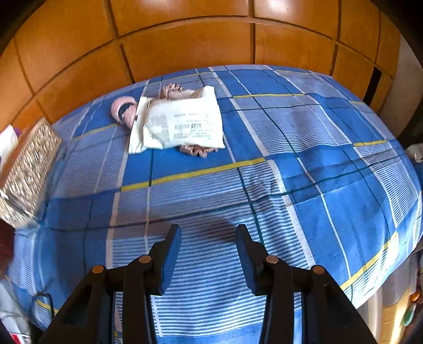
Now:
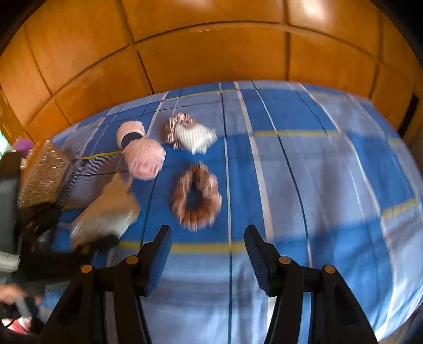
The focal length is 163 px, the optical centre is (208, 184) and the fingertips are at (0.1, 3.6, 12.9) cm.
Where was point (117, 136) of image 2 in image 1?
[112, 108]
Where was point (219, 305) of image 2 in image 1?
[241, 211]
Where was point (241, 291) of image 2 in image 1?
[257, 195]
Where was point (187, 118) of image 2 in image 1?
[177, 87]
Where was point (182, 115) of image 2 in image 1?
[173, 85]
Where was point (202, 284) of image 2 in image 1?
[220, 196]
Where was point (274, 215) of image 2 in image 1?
[265, 143]
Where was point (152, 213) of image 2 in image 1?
[157, 157]
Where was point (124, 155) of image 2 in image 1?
[124, 120]
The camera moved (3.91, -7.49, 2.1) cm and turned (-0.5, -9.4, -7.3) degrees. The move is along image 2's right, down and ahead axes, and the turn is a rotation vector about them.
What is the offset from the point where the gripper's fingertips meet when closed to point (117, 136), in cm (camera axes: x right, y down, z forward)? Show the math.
Same point in image 1: (112, 108)
Lens distortion: too large to triangulate
Depth by eye ≈ 23.3 cm
Right of the camera ≈ -15.1 cm
Down from the camera ≈ -8.1 cm
Offset = (right, down, depth) − fingertips = (-15.1, -8.1, 23.3) − (0.1, 3.6, 12.9) = (-15.2, -11.7, 10.4) cm
If I closed now, would that point be between the fingertips? no
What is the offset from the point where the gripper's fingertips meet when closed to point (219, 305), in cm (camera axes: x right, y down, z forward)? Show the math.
Same point in image 1: (241, 211)
Lens distortion: too large to triangulate
Depth by eye ≈ 11.2 cm
Right of the camera ≈ 0.9 cm
Down from the camera ≈ 10.4 cm
Offset = (right, down, depth) − fingertips = (0.9, 10.4, 11.2) − (0.1, 3.6, 12.9) = (0.8, 6.8, -1.7) cm
If I closed now, would that point be between the fingertips? no
